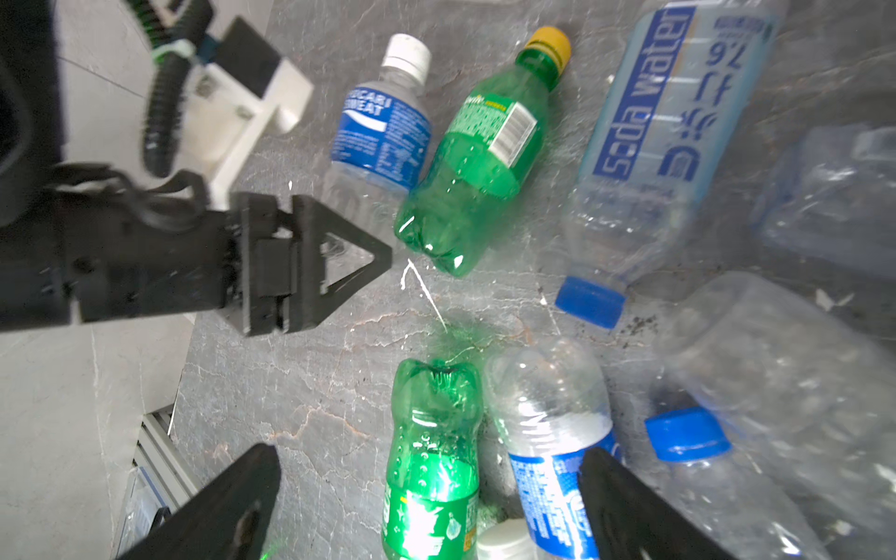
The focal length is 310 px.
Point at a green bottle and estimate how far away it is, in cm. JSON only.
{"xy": [431, 427], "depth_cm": 19.0}
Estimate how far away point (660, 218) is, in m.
0.14
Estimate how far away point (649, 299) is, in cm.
18.4
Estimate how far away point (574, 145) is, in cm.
21.5
